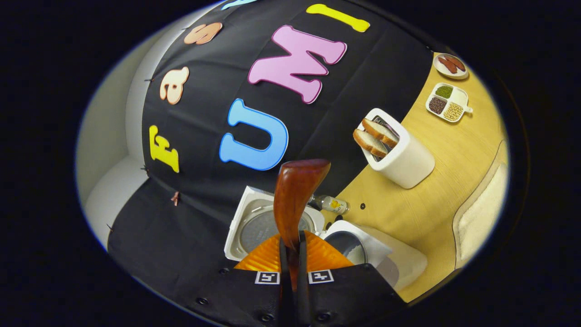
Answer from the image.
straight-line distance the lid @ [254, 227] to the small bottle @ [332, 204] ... 34.7 cm
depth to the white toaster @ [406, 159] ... 23.5 cm
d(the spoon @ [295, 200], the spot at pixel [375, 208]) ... 45.3 cm
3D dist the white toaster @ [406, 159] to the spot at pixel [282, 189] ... 29.0 cm
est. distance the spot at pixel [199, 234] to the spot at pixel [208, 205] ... 43.2 cm
